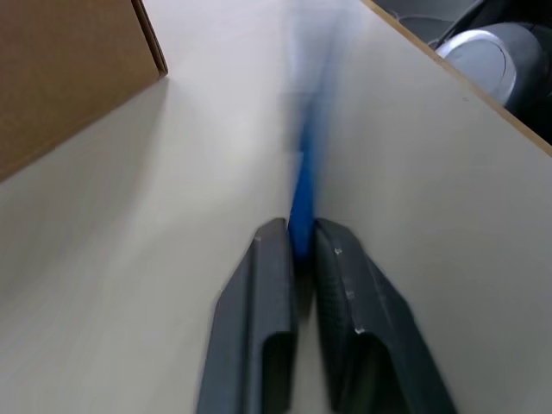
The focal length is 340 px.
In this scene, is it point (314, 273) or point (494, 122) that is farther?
point (494, 122)

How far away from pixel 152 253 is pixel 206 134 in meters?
0.049

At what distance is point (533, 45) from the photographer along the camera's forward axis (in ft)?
0.870

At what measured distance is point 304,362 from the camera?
8.0 cm

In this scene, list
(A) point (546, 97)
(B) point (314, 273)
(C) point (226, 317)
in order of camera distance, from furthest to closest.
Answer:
(A) point (546, 97) → (B) point (314, 273) → (C) point (226, 317)

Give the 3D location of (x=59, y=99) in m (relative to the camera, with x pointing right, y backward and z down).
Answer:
(-0.080, -0.126, -0.041)

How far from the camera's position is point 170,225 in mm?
111

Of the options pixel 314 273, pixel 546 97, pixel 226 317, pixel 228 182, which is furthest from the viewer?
pixel 546 97

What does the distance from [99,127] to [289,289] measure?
11.0 centimetres

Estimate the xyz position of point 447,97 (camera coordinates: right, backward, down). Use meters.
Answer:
(0.069, -0.134, -0.044)

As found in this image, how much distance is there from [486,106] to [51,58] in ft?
0.524

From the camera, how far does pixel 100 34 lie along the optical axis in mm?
123

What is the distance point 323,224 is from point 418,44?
11.0 centimetres

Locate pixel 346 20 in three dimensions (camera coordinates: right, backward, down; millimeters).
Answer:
(34, -158, -88)

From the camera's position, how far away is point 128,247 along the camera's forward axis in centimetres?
10.9

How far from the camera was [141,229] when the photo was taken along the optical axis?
0.366 ft

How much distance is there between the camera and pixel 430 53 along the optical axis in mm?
146

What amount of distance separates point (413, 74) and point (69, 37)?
5.12 inches

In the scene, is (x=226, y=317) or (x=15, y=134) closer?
(x=226, y=317)

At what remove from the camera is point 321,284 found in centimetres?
7.8

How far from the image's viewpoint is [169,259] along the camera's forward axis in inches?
4.16

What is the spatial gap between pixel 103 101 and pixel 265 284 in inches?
4.47

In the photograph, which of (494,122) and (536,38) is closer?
(494,122)
